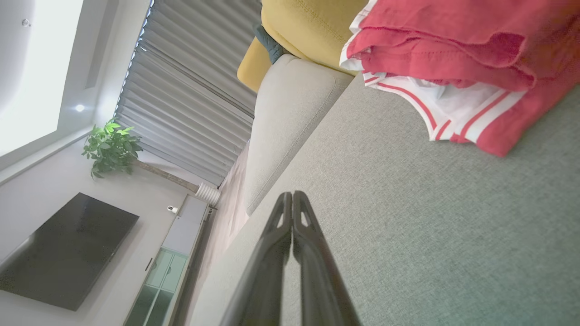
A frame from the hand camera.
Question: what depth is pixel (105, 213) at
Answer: approx. 261.3 centimeters

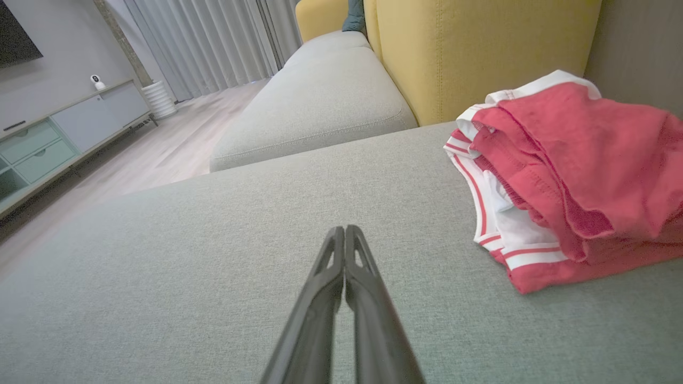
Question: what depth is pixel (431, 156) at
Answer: approx. 34.8 centimeters

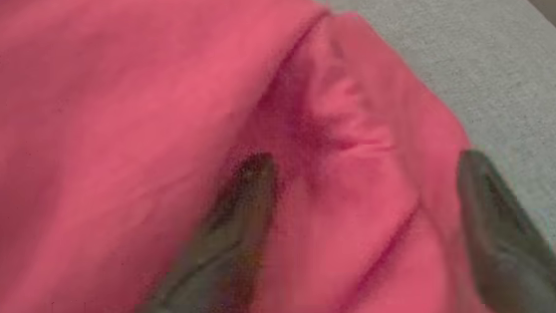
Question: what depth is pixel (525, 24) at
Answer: approx. 23.4 centimeters

